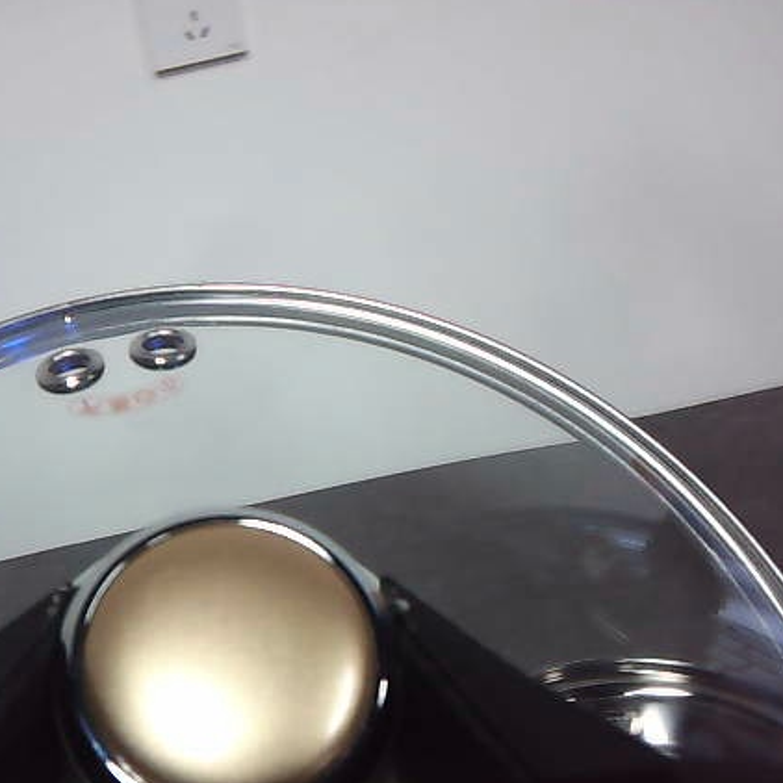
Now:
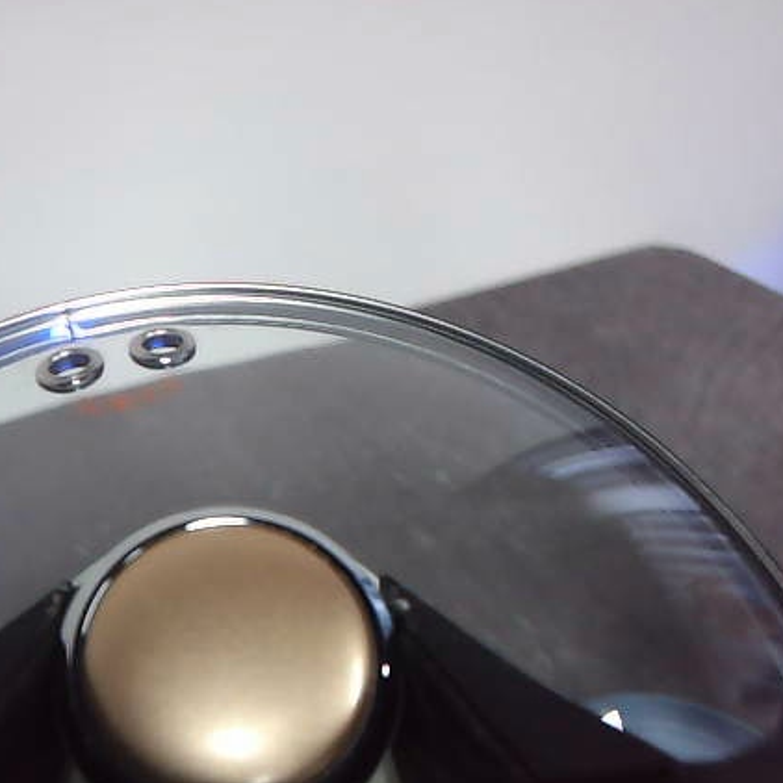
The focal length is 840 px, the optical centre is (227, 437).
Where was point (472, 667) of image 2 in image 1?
on the gripper
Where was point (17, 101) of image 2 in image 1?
[382, 190]
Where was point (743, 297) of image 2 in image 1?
out of view
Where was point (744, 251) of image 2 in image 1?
out of view
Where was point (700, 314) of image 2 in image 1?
out of view
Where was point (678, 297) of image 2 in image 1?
out of view
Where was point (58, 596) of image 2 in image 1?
on the gripper
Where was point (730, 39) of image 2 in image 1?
out of view
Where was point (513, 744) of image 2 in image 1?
on the gripper
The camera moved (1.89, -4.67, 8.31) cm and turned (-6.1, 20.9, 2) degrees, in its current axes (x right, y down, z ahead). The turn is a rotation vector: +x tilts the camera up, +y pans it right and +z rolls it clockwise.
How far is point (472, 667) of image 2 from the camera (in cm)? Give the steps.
In image 1: it moves with the camera, so can't triangulate
Depth by eye ~ 10.1 cm
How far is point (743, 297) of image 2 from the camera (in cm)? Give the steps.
In image 1: out of view, so can't triangulate
Depth by eye ~ 102.2 cm
